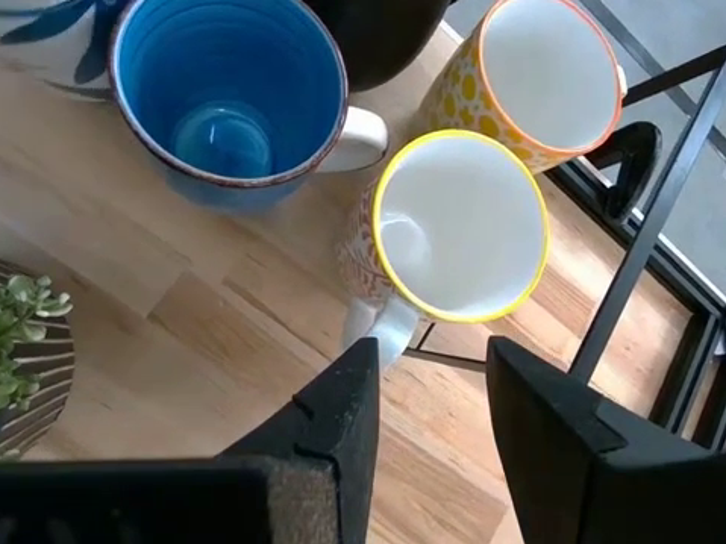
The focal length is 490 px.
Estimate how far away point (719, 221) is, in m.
1.702
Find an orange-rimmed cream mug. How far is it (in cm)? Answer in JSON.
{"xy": [529, 85], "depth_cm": 26.2}
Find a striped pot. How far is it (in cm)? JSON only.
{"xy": [14, 426], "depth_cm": 16.9}
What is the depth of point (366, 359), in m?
0.090
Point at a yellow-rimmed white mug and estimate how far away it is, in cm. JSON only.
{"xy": [438, 188], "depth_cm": 23.9}
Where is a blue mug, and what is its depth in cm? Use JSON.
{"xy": [229, 75], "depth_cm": 24.6}
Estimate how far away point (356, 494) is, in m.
0.069
